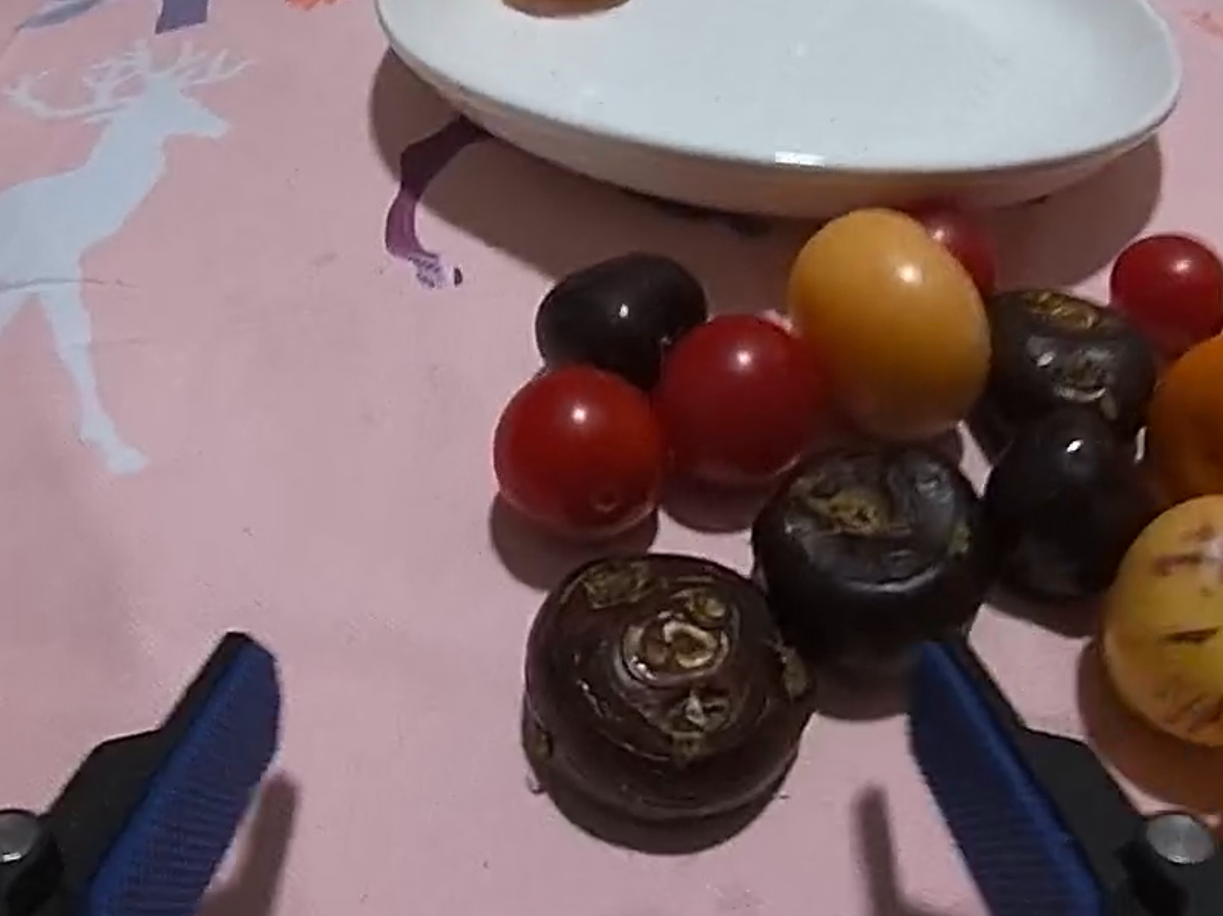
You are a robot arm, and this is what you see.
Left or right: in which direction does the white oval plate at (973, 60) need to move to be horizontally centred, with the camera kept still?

left

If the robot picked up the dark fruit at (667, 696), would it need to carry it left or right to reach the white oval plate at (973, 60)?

right

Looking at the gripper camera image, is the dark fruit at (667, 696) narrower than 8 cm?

Yes.

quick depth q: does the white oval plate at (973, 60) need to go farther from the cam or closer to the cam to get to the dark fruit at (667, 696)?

closer

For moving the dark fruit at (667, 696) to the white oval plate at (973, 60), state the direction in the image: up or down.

up

